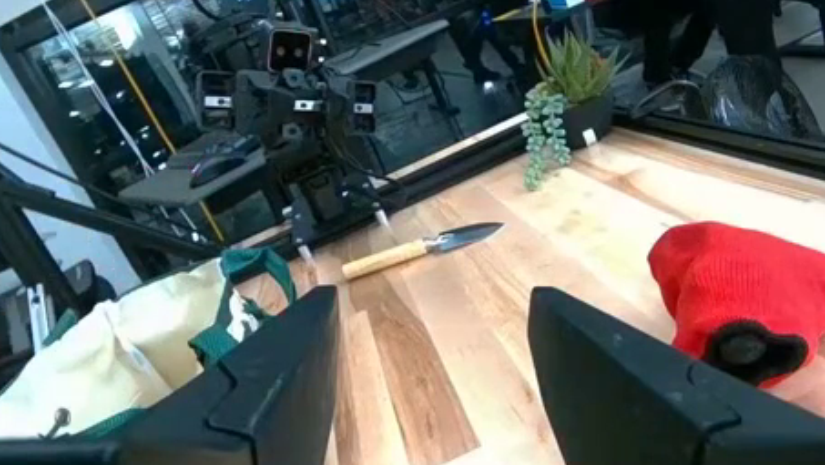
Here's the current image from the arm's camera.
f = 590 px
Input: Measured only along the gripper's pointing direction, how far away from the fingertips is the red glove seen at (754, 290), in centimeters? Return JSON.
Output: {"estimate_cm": 15.4}
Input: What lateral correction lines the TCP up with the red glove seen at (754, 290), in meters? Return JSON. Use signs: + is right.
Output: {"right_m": 0.164}
